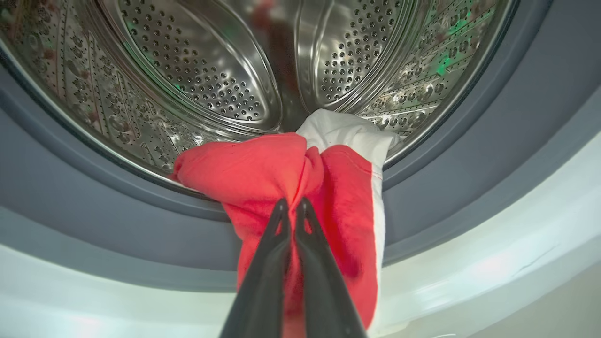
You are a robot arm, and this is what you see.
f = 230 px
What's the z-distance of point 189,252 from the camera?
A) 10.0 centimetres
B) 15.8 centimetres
B
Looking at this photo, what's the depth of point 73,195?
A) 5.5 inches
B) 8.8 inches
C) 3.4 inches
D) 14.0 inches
A
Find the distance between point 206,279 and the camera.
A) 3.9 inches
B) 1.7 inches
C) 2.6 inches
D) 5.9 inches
D
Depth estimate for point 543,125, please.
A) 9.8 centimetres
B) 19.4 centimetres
A
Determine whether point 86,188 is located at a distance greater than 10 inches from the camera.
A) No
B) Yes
A
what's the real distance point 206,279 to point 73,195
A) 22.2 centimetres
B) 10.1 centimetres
B
